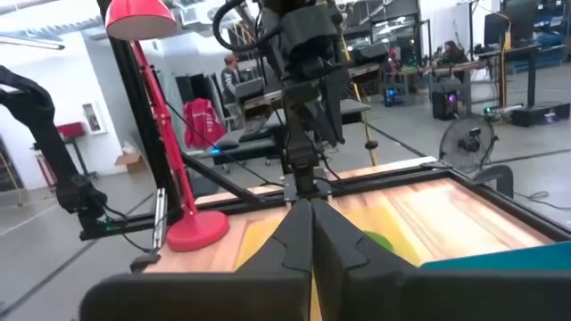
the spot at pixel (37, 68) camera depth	186 inches
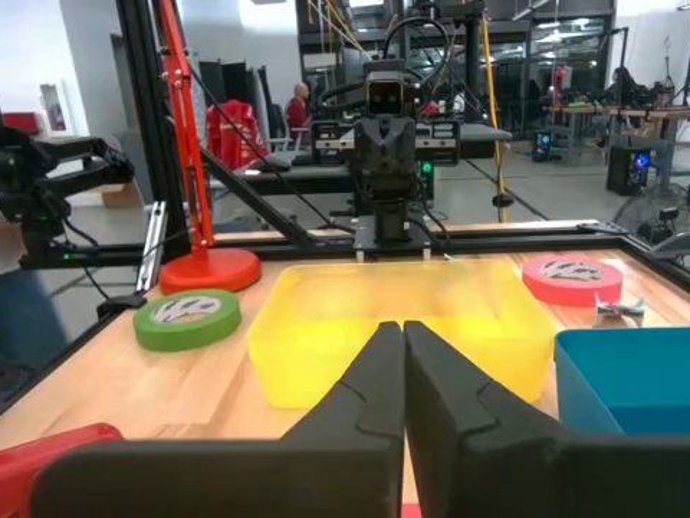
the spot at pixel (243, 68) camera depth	201 inches
